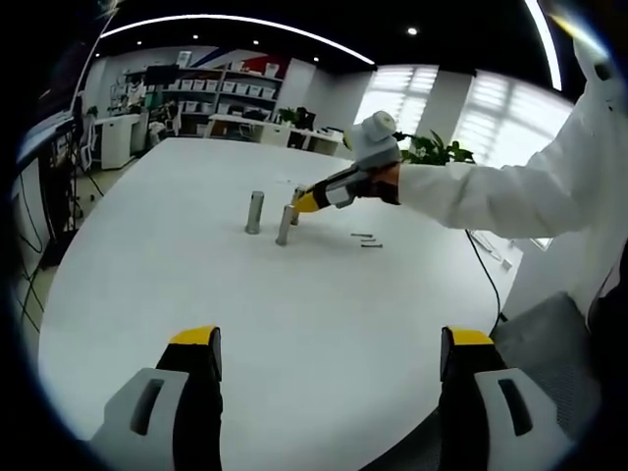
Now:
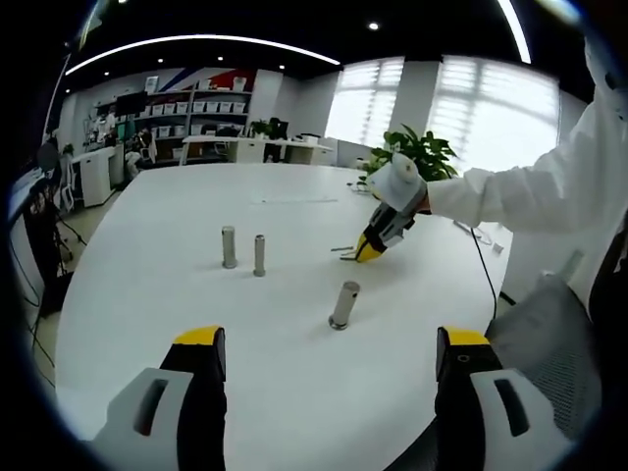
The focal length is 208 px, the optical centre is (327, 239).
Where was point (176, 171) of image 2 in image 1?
[202, 142]
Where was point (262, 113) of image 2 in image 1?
[291, 102]
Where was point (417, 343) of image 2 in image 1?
[425, 332]
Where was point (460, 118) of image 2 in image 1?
[487, 134]
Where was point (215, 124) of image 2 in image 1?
[242, 106]
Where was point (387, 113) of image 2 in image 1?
[415, 119]
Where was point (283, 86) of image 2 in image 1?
[314, 79]
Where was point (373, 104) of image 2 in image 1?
[402, 108]
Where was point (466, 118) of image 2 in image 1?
[492, 135]
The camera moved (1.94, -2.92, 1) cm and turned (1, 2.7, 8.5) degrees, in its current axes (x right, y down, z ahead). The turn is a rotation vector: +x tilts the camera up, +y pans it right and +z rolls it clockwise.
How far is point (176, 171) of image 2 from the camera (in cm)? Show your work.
In image 1: (202, 142)
Lens distortion: too large to triangulate
Estimated depth ≈ 70.8 cm
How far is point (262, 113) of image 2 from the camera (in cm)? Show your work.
In image 1: (291, 102)
Lens distortion: too large to triangulate
Estimated depth ≈ 433.6 cm
